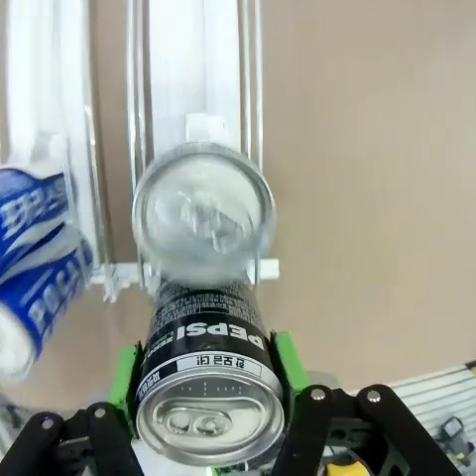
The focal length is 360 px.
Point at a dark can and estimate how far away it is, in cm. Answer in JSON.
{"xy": [209, 411], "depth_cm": 10.9}
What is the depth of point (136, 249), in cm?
29.1
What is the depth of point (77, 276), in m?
0.24
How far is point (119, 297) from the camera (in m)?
0.31
